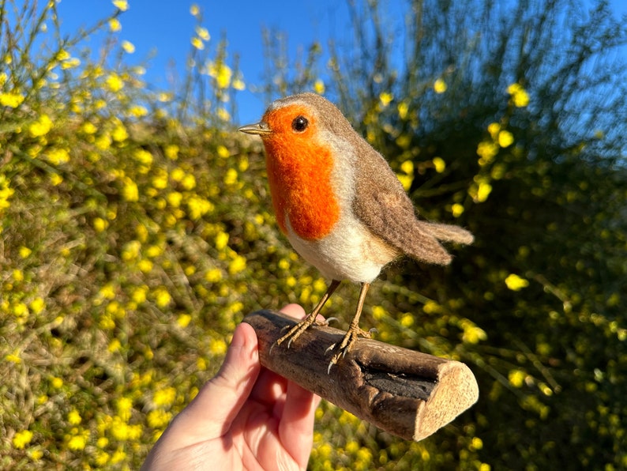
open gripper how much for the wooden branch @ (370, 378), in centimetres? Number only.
3.5
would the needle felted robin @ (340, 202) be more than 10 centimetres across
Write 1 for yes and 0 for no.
0
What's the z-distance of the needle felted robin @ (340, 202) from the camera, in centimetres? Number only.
24.2
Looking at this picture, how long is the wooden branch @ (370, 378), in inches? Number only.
4.3
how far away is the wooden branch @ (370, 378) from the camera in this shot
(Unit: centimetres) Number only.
23.3
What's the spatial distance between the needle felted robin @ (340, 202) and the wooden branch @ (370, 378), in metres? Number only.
0.084
